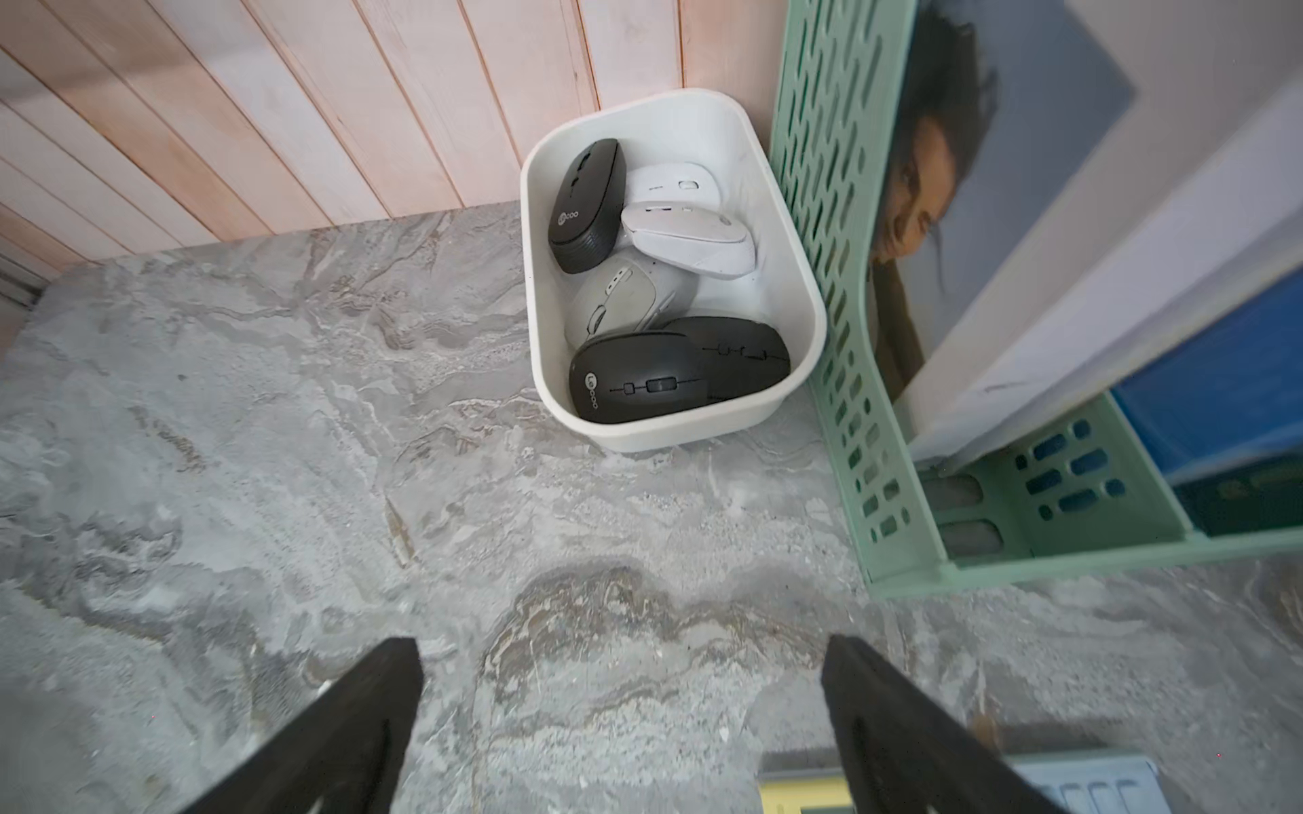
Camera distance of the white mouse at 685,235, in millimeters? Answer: 301 mm
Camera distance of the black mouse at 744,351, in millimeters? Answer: 290 mm
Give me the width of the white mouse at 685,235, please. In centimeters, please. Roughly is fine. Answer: 4 cm
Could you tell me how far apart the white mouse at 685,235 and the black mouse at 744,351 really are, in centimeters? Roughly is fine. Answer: 8 cm
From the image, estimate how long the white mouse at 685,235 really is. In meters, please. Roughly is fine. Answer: 0.10 m
